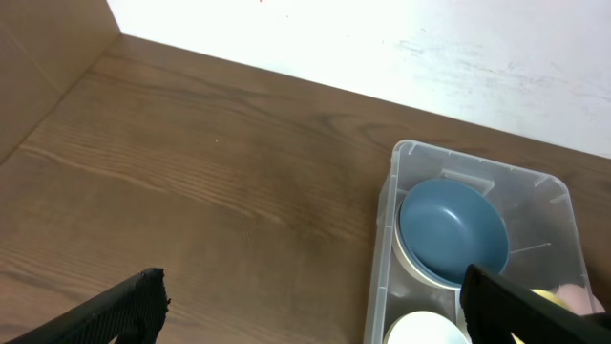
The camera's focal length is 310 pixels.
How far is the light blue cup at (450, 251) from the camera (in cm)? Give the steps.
True size ≈ 16.8 cm
Edge pixels: (445, 288), (460, 183)
Apparent size = √((460 - 445)² + (288 - 183)²) = 106 px
Depth = focal length × true size / apparent size = 310 × 16.8 / 106 = 49.1 cm
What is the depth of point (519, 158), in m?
0.67
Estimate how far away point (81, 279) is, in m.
0.46
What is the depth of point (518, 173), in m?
0.49
